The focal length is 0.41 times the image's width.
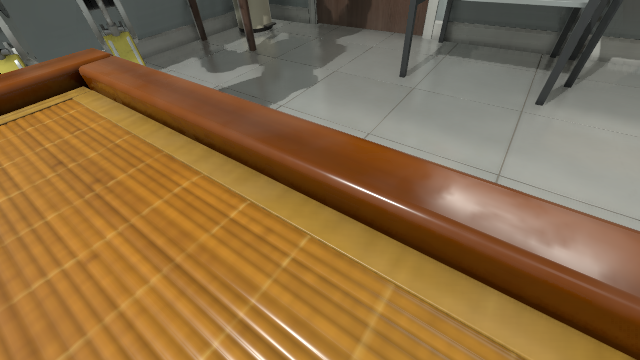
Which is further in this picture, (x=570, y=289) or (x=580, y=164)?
(x=580, y=164)

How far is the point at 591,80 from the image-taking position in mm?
1128

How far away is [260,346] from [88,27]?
1.960m

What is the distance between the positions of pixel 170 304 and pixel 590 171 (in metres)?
1.026

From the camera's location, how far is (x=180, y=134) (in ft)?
0.646

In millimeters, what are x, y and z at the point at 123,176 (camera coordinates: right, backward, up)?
(-121, -167, 2)

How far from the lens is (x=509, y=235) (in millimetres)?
100

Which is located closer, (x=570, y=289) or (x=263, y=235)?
(x=570, y=289)

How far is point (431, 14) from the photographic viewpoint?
5.035 ft

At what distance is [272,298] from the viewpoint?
0.352 ft

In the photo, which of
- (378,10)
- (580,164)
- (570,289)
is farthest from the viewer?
(378,10)

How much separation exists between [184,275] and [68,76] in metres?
0.276

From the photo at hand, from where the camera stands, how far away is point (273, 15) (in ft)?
7.112

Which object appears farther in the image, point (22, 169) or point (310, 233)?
point (22, 169)

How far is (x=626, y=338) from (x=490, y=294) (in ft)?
0.122

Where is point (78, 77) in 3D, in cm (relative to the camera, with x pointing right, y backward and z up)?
(-24.0, -27.0, 10.2)

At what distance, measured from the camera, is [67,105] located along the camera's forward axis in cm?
24.5

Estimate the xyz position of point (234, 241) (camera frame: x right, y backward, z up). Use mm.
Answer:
(-40, -128, -29)

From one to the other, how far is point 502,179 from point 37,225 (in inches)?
34.75

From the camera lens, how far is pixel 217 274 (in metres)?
0.116

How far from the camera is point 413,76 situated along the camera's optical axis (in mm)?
1253

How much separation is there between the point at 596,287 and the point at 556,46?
171.4 centimetres

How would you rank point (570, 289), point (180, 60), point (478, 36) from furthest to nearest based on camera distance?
point (180, 60), point (478, 36), point (570, 289)
